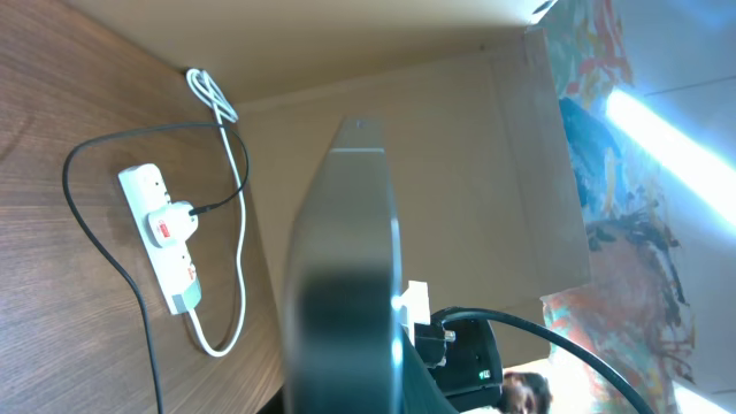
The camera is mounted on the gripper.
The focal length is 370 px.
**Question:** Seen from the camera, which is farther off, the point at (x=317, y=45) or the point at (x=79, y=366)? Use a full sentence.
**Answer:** Between the point at (x=79, y=366) and the point at (x=317, y=45), the one that lies farther from the camera is the point at (x=317, y=45).

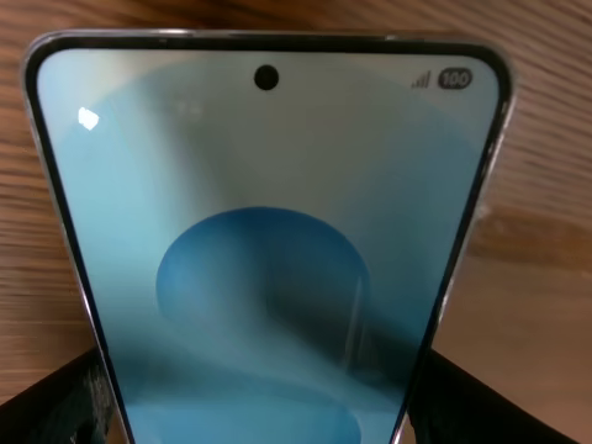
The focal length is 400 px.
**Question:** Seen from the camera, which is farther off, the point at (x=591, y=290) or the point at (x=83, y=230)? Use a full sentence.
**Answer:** Between the point at (x=83, y=230) and the point at (x=591, y=290), the one that lies farther from the camera is the point at (x=591, y=290).

